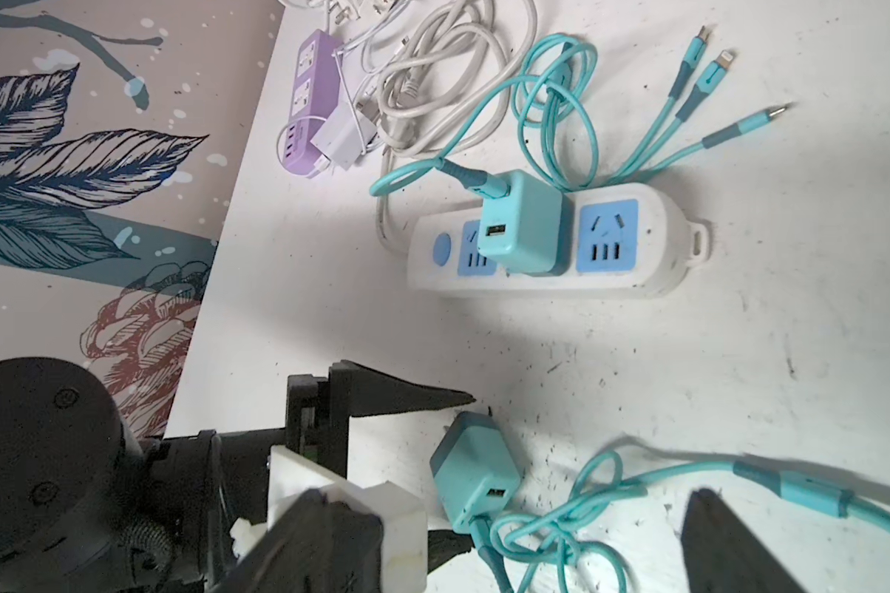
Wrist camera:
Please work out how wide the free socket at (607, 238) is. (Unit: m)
0.031 metres
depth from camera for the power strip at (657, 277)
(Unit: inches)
9.1 inches
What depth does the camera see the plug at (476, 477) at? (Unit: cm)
26.3 centimetres
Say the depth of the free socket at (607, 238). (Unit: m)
0.249 metres
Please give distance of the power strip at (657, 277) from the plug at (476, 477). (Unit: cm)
13.7 centimetres
